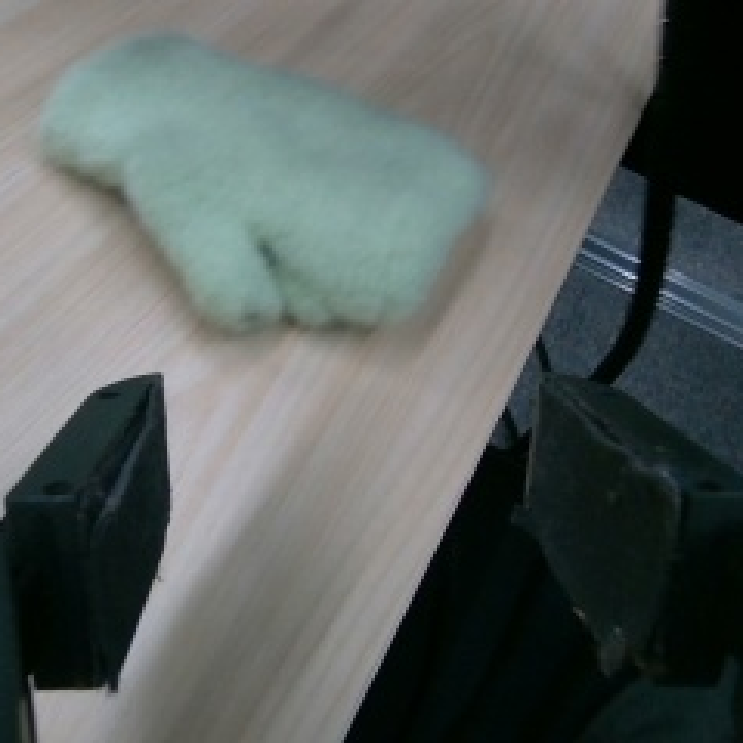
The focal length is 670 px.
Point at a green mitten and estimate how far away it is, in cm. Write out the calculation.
Pixel: (308, 199)
Opposite edges: (48, 111), (433, 272)
Size in the image = √((433 - 48)² + (272 - 111)²) = 417 px
True size ≈ 11.4 cm
Depth = focal length × true size / size in the image = 670 × 11.4 / 417 = 18.3 cm
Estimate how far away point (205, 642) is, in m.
0.128
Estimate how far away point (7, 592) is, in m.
0.060
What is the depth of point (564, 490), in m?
0.090
